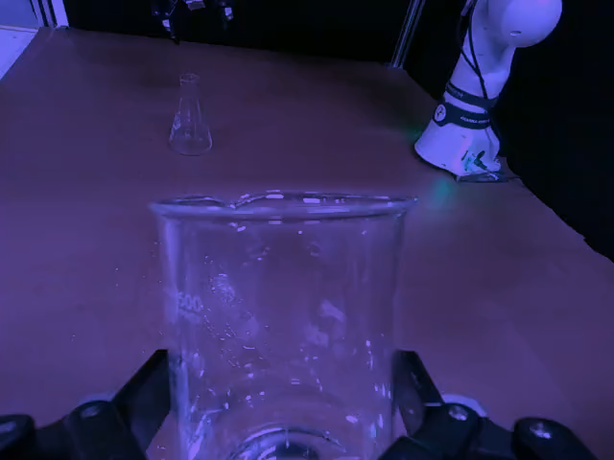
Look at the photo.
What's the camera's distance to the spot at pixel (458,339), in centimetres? 54.0
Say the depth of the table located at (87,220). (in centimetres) 57.8
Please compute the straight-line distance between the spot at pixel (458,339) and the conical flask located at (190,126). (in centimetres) 61.8
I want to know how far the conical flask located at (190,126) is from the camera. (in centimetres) 73.9
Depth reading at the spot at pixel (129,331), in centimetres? 45.9
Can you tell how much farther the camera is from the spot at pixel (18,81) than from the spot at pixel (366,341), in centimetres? 64.7
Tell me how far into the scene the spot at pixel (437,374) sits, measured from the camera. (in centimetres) 49.3
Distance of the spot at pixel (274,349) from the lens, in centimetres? 17.5
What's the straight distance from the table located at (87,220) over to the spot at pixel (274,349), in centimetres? 52.6
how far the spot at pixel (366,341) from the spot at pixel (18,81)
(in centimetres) 103.3
